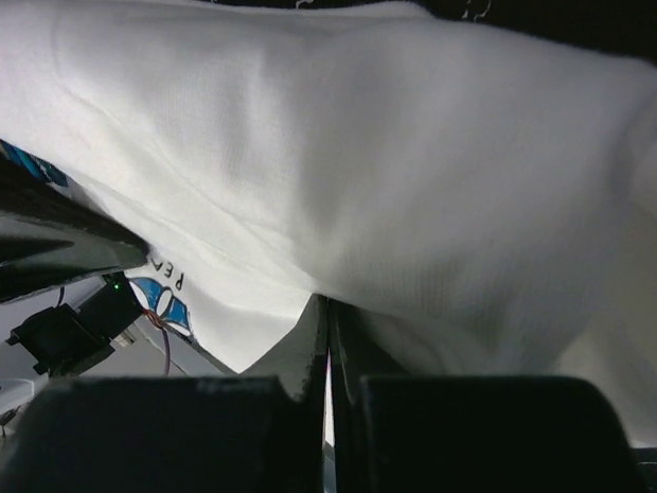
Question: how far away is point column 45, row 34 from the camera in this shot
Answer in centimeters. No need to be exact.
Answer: I'd estimate 9 cm.

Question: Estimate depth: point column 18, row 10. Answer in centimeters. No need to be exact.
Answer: I'd say 10 cm.

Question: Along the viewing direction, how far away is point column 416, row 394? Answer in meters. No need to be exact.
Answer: The camera is 0.03 m from point column 416, row 394.

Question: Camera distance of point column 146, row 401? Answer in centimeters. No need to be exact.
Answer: Roughly 3 cm from the viewpoint.

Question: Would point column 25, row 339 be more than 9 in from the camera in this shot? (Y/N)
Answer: Y

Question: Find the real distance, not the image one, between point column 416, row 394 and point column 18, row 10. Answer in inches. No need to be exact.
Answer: Roughly 5 in.

